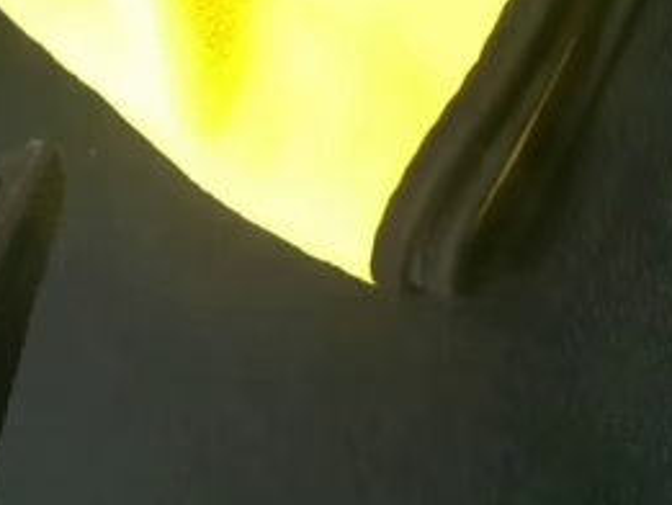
Question: Is pixel (148, 328) farther from the camera than pixel (168, 60)? True or false?
Answer: True

Question: Report the depth value at pixel (541, 199). In centimeters, please.
Answer: 21 cm

Question: Is pixel (611, 76) or is pixel (163, 284) the farther one from the camera?
Answer: Pixel (163, 284)

Question: What distance is there between pixel (148, 328) and pixel (611, 76) (centimeters)?
Answer: 16 cm

